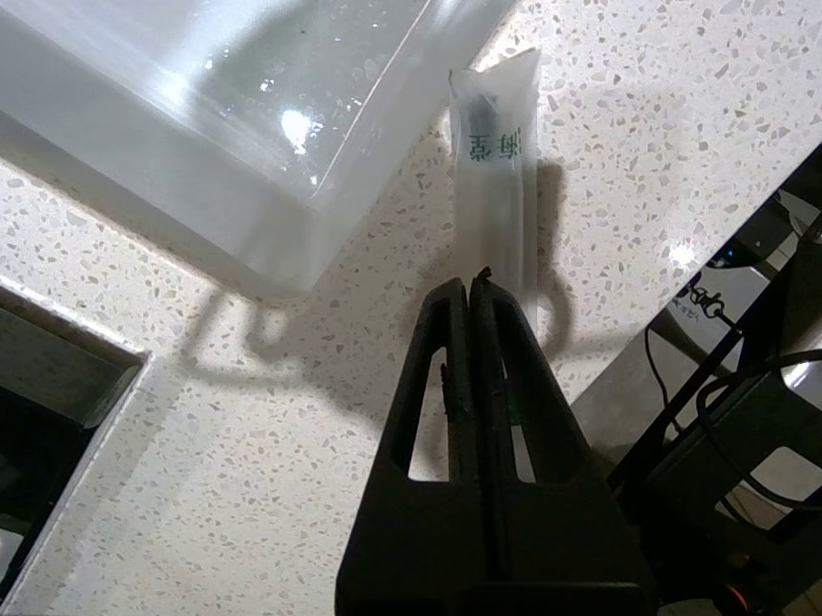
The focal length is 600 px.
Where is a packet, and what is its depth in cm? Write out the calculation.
Position in the image: (492, 185)
Opposite edges: (454, 187), (536, 187)
Apparent size = 536 - 454 = 82 px
Physical size ≈ 3.2 cm
Depth = focal length * physical size / apparent size = 600 * 3.2 / 82 = 23.4 cm
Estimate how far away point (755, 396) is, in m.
0.31
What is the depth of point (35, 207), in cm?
23.7
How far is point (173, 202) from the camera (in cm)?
23.9
